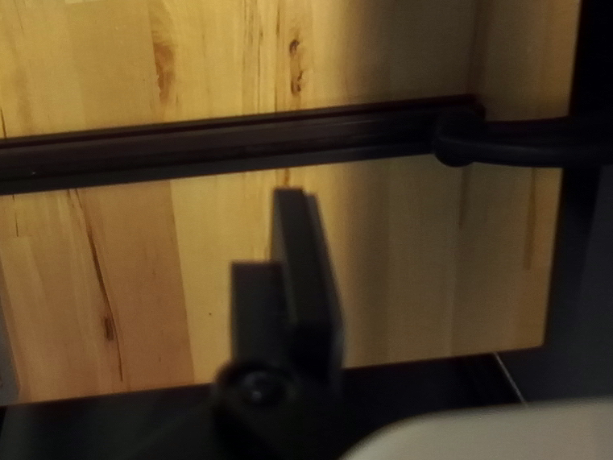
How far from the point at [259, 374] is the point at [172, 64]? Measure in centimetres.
Roughly 29.0 centimeters
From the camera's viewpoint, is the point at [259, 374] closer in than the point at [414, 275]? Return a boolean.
True
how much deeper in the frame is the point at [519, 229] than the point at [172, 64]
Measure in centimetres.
Roughly 7.2 centimeters
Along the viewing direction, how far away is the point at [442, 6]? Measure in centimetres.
Roughly 38.4 centimeters
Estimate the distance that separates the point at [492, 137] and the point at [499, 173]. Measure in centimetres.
Roughly 6.0 centimeters
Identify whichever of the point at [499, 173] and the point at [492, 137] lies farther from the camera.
The point at [499, 173]
